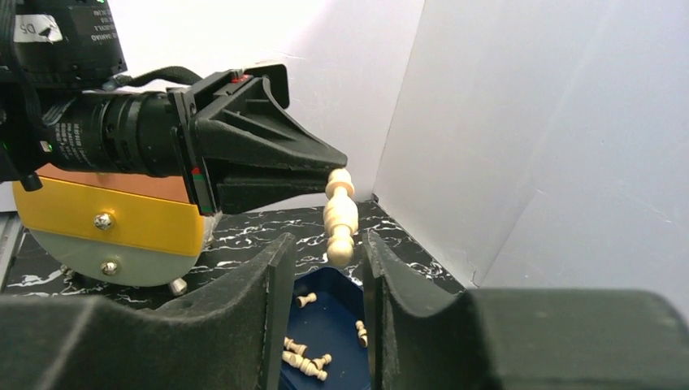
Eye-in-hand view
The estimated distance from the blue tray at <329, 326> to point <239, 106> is 40.2 cm.
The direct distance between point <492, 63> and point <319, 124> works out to 36.9 cm.
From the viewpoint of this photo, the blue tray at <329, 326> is 53.4 cm away.
